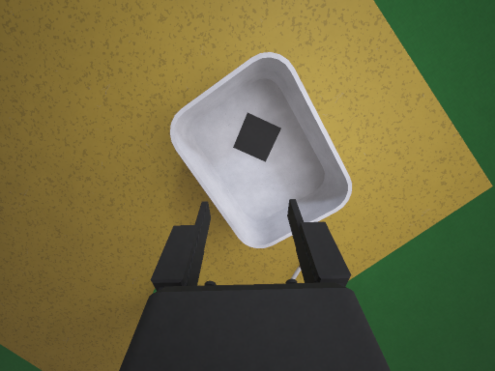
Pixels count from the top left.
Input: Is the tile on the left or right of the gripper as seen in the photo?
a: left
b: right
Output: b
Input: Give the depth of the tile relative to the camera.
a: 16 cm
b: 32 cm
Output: b
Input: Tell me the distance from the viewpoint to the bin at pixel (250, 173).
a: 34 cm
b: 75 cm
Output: a
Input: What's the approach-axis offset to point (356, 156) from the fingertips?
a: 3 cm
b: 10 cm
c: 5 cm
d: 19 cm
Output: d
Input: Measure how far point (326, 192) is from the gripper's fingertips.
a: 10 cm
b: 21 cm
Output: b
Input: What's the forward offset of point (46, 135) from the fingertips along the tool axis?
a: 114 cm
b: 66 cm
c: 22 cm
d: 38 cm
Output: c
